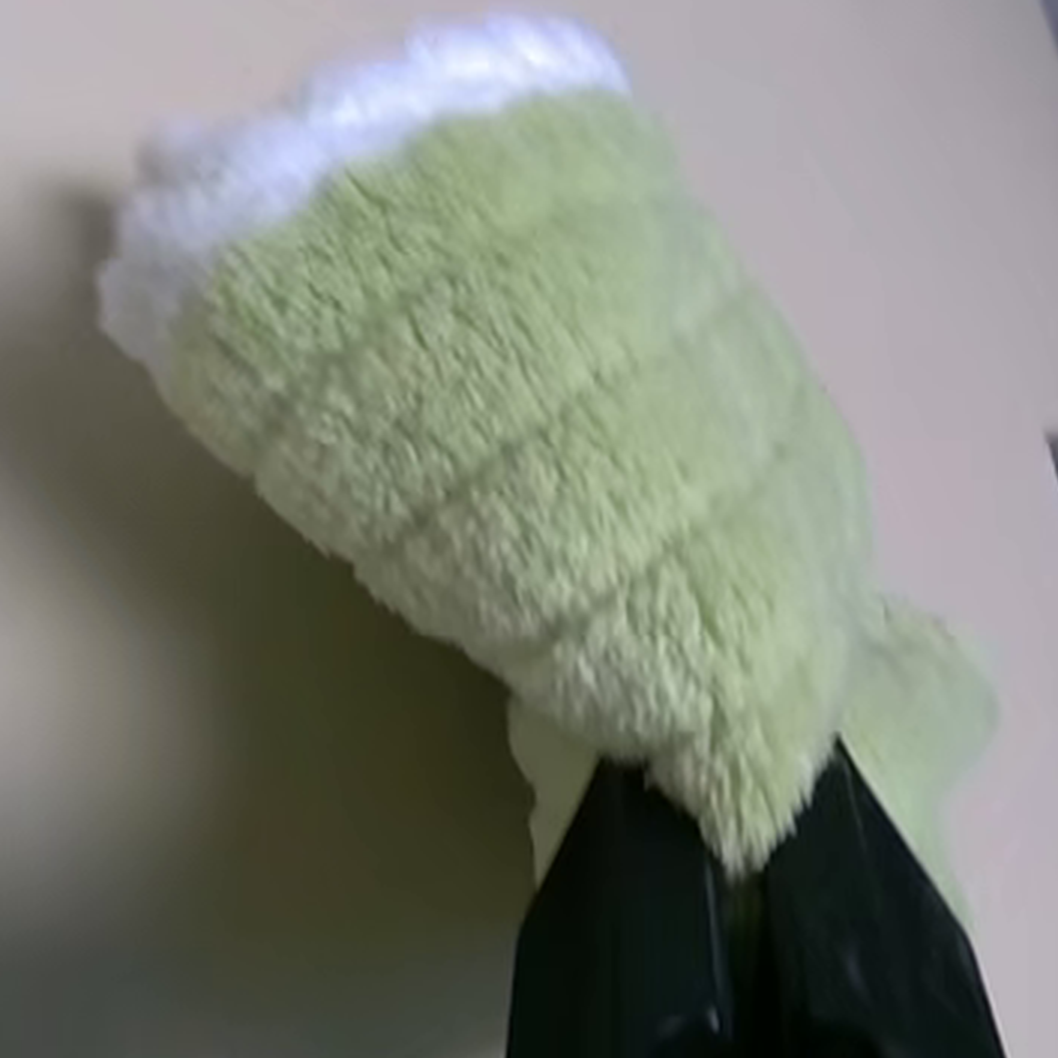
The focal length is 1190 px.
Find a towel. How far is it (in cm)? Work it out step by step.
Position in the image: (433, 295)
Endpoints: (297, 95), (777, 841)
Size in the image = √((777 − 297)² + (841 − 95)²) = 887 px
Actual size ≈ 7.3 cm
Depth = focal length × actual size / size in the image = 1190 × 7.3 / 887 = 9.8 cm
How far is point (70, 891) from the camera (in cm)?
13.2
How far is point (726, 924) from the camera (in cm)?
8.5
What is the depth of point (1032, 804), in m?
0.341
